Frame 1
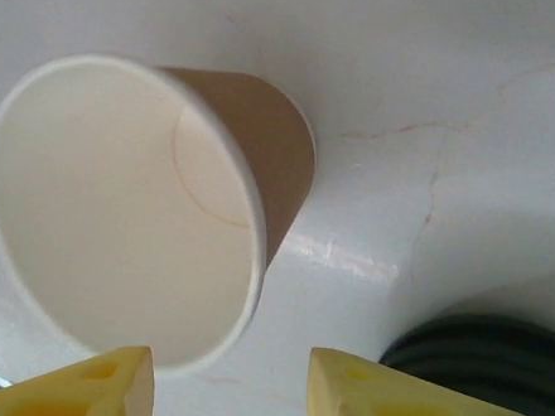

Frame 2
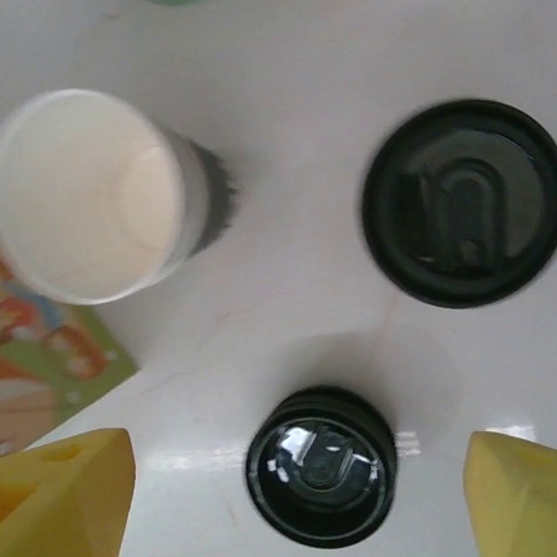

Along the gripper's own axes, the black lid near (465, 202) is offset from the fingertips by 6.7 cm right, 0.7 cm up and 12.8 cm forward.
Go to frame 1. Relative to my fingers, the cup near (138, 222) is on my left.
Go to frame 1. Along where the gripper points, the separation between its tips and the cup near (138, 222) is 9.2 cm.
